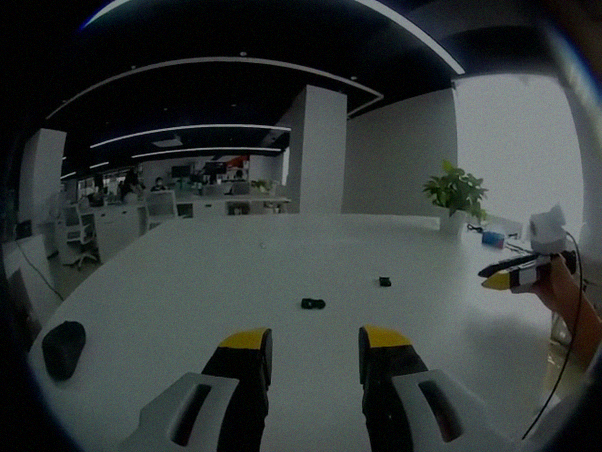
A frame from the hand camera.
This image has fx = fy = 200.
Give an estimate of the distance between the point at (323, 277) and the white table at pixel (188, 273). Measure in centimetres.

About 25.2 centimetres.

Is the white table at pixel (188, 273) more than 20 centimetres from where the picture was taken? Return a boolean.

true

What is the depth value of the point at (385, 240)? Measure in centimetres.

Roughly 62.0 centimetres from the viewpoint.

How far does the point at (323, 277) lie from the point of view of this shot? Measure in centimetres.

Roughly 35.2 centimetres from the viewpoint.

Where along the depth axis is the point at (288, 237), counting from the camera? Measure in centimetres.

About 60.7 centimetres from the camera.

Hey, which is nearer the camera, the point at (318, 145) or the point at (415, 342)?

The closer one is the point at (415, 342).

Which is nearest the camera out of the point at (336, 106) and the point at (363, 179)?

Closer: the point at (336, 106)

